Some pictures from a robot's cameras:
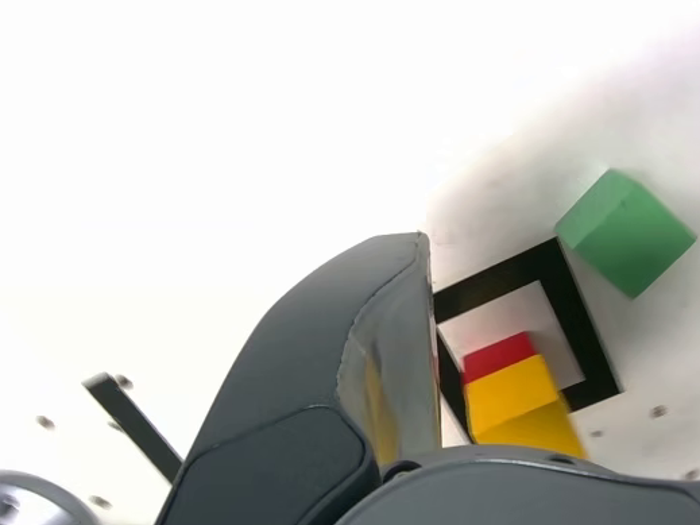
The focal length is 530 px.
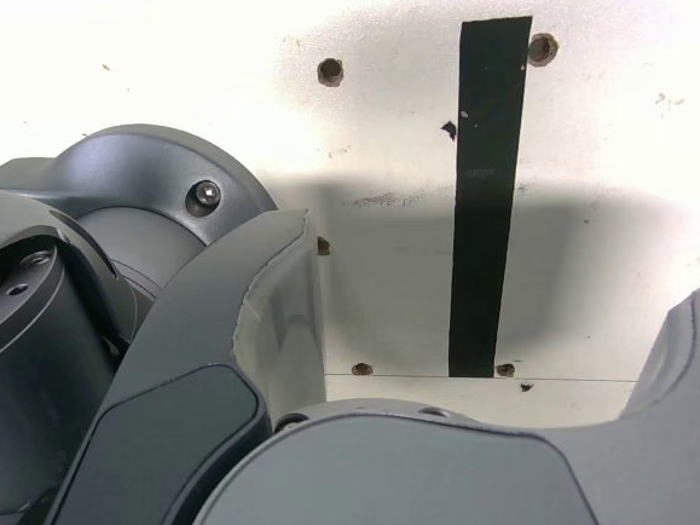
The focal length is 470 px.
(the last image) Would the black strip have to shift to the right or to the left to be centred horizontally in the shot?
left
